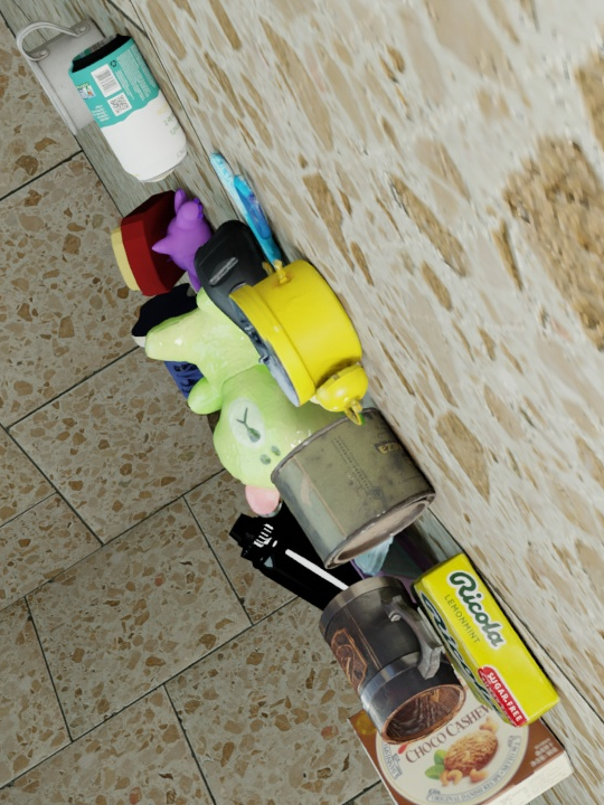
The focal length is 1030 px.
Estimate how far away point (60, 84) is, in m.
0.89
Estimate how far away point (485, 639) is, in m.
0.77
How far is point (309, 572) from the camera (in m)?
1.02
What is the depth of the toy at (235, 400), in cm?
86.3
